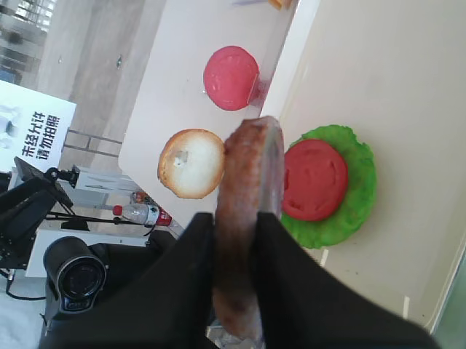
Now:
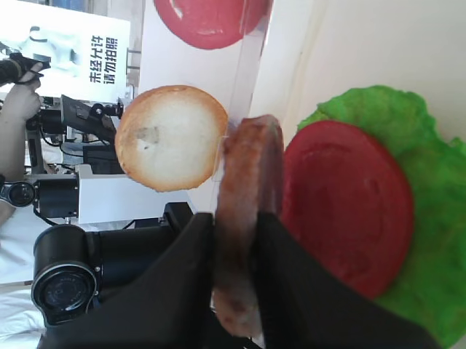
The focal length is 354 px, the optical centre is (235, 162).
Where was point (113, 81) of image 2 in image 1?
[46, 157]
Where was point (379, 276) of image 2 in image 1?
[327, 199]
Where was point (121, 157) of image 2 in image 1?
[163, 167]
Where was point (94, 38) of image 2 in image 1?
[36, 114]
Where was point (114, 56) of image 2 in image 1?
[53, 133]
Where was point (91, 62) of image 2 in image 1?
[27, 136]
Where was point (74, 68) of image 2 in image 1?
[7, 140]
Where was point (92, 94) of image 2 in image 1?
hidden
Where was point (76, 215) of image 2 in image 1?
[22, 268]
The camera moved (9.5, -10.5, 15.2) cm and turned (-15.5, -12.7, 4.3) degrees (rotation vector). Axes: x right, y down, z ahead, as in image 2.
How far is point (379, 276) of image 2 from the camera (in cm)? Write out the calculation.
Same point in image 1: (327, 199)
Lens distortion: small
With the camera's turn undone = (327, 199) rotated by (15.5, 12.7, -4.3) degrees = (419, 90)
Disparity in y = 90 - 276 = -186 px
Pixels from centre = 90 - 162 = -72 px
Depth = (focal length * move down - pixels from centre * move ahead) / disparity = (354 * (-10.5) - (-72) * 15.2) / (-186) = (-3717 - (-1094.4)) / (-186) = -2622.6 / (-186) = 14.1 cm
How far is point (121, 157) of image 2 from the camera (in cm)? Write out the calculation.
Same point in image 1: (163, 167)
Lens distortion: small
With the camera's turn undone = (163, 167) rotated by (15.5, 12.7, -4.3) degrees = (239, 72)
Disparity in x = 239 - 121 = 118 px
Pixels from centre = 239 - 235 = 4 px
Depth = (focal length * move right - pixels from centre * move ahead) / disparity = (354 * 9.5 - 4 * 15.2) / 118 = (3363 - 60.8) / 118 = 3302.2 / 118 = 28.0 cm
